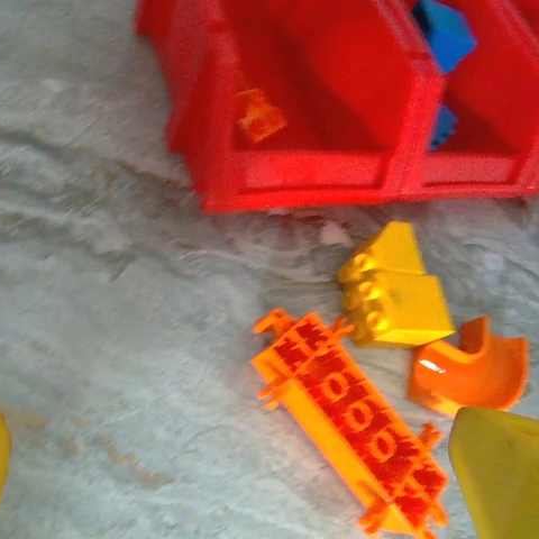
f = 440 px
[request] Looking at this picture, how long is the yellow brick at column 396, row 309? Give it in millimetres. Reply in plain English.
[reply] The actual length of the yellow brick at column 396, row 309 is close to 52 millimetres.
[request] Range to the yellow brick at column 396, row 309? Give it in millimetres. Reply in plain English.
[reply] Looking through the camera, the yellow brick at column 396, row 309 is about 214 millimetres away.
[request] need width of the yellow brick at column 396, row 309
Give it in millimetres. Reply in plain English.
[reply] A grasp on the yellow brick at column 396, row 309 requires a jaw opening of about 37 millimetres.
